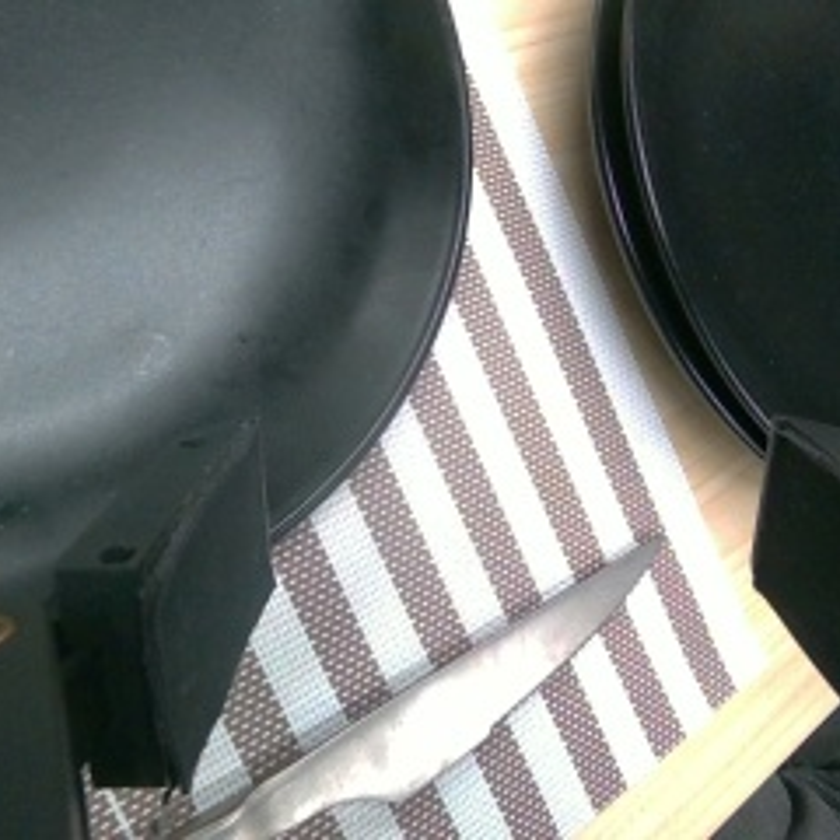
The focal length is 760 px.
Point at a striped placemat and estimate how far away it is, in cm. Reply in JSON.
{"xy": [516, 481], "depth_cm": 19.3}
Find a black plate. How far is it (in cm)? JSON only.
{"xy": [78, 218], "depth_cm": 14.6}
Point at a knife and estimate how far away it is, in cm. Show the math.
Pixel: (425, 729)
Edges: (420, 685), (462, 753)
Size in pixels = √((462 - 420)² + (753 - 685)²) = 80 px
Physical size ≈ 1.9 cm
Distance = focal length × physical size / size in pixels = 760 × 1.9 / 80 = 18.1 cm
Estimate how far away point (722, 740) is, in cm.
21.3
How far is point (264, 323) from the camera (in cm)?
15.7
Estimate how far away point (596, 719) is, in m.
0.20
